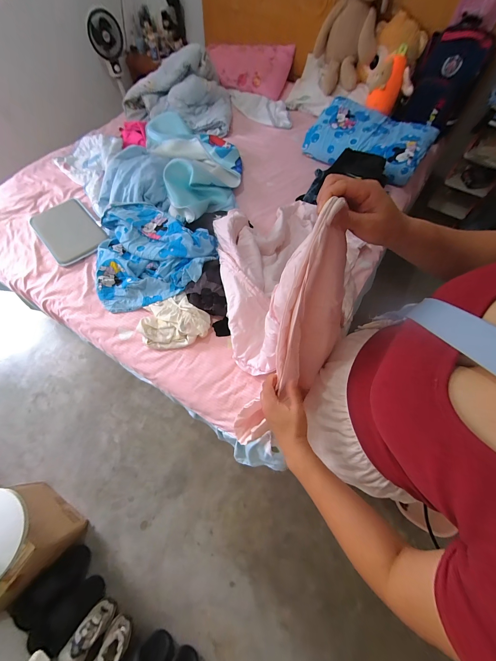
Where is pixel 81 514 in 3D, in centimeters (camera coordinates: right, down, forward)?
(-75.6, 83.5, 111.6)

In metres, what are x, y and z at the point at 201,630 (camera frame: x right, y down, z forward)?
(-0.184, 1.178, 0.963)

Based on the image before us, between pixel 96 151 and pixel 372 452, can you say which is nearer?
pixel 372 452

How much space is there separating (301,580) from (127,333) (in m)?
1.213

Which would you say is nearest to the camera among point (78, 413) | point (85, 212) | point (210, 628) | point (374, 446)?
point (374, 446)

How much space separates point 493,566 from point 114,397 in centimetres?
148.2

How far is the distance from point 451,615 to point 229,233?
90.2 cm

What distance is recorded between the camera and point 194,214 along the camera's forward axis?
3.340 feet

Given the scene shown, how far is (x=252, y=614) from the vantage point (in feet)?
3.196

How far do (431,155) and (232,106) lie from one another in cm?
127.4

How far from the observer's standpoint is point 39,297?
1.009m

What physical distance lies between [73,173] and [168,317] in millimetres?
1079

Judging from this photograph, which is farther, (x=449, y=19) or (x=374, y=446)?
(x=449, y=19)

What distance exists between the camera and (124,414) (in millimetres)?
1285

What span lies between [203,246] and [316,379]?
2.230 feet

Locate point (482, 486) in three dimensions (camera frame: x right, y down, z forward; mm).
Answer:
(162, 108, 169)

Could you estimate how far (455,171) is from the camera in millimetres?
1656

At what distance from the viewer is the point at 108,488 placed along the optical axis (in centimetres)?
116.5

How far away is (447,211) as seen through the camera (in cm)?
175.1

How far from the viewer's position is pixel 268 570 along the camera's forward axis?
1012 mm

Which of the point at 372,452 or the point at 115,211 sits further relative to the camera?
the point at 115,211

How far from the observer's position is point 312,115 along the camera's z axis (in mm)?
1540

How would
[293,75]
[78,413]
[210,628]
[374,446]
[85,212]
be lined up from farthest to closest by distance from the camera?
[293,75] → [78,413] → [85,212] → [210,628] → [374,446]
